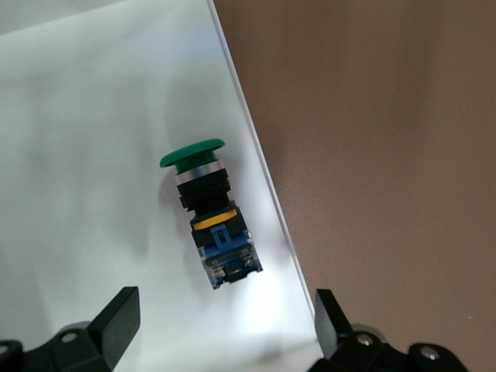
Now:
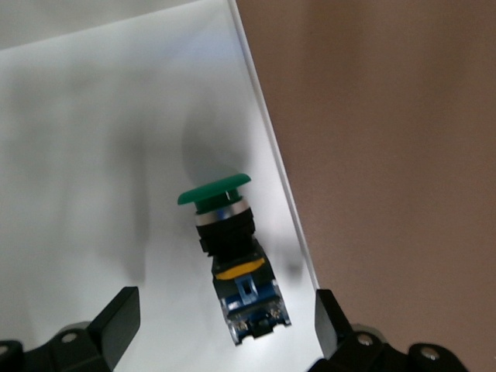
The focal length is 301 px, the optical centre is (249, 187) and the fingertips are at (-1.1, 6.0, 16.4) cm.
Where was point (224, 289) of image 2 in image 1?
[202, 239]
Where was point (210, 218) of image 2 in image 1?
[188, 176]
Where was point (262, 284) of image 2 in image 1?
[236, 235]
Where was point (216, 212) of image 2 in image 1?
[193, 171]
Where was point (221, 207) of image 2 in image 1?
[197, 166]
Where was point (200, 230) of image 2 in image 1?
[180, 189]
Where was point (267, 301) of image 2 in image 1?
[240, 248]
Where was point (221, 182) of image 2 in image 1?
[197, 145]
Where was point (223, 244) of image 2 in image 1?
[200, 199]
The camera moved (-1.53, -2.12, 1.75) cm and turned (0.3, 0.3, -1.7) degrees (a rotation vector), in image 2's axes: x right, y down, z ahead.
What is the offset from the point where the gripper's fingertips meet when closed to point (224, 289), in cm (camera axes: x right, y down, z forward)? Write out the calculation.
Same point in image 1: (202, 239)
Lens distortion: small
Without the rotation = (202, 239) rotated by (-0.3, -0.3, 1.7) degrees = (199, 239)
Parallax in y = 239 − 289 = -50 px
Pixels from centre = 239 − 187 = 52 px
Depth = (focal length × move down − pixels from centre × move ahead) / parallax = (301 × (-2.12) − 52 × 1.75) / (-50) = (-638.12 − 91) / (-50) = -729.12 / (-50) = 14.6 cm
Right of the camera = (x − centre x) × depth / focal length = (224 − 249) × 14.6 / 301 = -1.2 cm
Down from the camera = (y − centre y) × depth / focal length = (289 − 187) × 14.6 / 301 = 4.9 cm
Offset = (right, down, depth) − fingertips = (-1.2, 4.9, 14.6) − (-1.1, 6.0, 16.4) = (-0.1, -1.1, -1.8) cm
Is that point where the fingertips would close? maybe
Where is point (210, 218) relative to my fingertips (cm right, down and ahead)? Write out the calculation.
Same point in image 1: (188, 176)
Lens distortion: small
Without the rotation = (188, 176) rotated by (-0.3, -0.3, 1.7) degrees = (187, 176)
Parallax in y = 176 − 218 = -42 px
Pixels from centre = 176 − 187 = -11 px
Depth = (focal length × move down − pixels from centre × move ahead) / parallax = (301 × (-2.12) − (-11) × 1.75) / (-42) = (-638.12 − (-19.25)) / (-42) = -618.87 / (-42) = 14.7 cm
Right of the camera = (x − centre x) × depth / focal length = (210 − 249) × 14.7 / 301 = -1.9 cm
Down from the camera = (y − centre y) × depth / focal length = (218 − 187) × 14.7 / 301 = 1.5 cm
Offset = (right, down, depth) − fingertips = (-1.9, 1.5, 14.7) − (-1.1, 6.0, 16.4) = (-0.8, -4.5, -1.7) cm
Is that point where the fingertips would close? no
